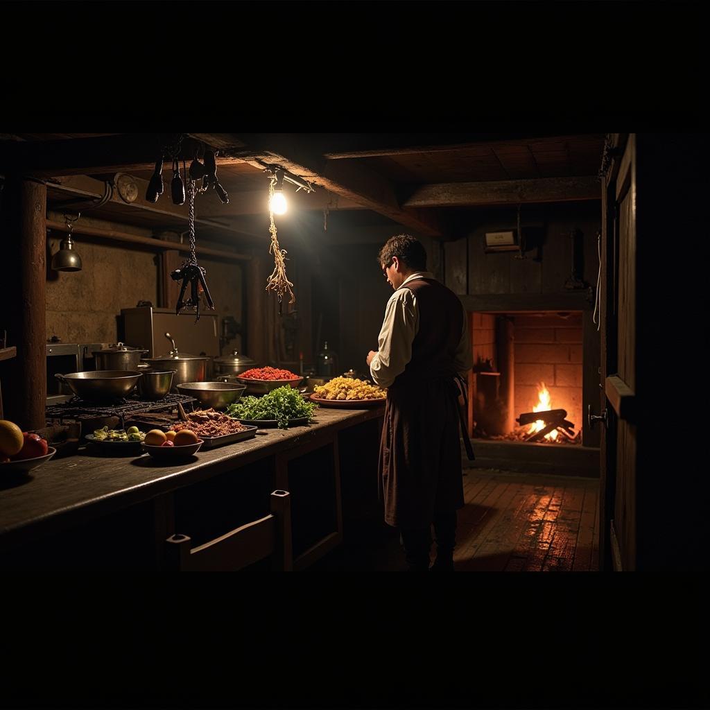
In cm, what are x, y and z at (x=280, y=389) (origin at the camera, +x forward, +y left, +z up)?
(458, 55, -25)

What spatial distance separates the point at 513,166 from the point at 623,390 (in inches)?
157

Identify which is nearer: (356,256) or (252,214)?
(252,214)

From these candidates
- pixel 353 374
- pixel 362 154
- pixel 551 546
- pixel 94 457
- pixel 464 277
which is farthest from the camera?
pixel 464 277

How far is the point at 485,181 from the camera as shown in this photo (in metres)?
6.41

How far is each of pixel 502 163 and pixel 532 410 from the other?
4164 mm

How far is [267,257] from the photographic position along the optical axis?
942 cm

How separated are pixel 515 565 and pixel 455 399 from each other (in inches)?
58.3

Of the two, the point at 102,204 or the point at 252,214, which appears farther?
the point at 252,214

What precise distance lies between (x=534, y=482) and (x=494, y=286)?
2460 mm

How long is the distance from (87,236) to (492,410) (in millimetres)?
5560

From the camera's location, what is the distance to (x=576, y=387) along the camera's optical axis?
28.2 ft

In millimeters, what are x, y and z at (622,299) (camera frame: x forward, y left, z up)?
(2961, -1266, 264)

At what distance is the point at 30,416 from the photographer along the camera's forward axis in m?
3.88

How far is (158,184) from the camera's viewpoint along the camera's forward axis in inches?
141

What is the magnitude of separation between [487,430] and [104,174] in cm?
575

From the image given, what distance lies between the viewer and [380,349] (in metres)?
3.91

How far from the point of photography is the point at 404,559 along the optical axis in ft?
15.4

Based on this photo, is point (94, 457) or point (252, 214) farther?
point (252, 214)

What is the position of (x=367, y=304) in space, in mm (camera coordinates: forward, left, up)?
(9125, -187, 734)

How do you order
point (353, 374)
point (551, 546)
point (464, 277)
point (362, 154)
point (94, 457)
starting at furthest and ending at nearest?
point (464, 277), point (353, 374), point (551, 546), point (362, 154), point (94, 457)

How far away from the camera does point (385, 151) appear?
4.04 metres

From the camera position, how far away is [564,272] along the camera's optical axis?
24.9 feet
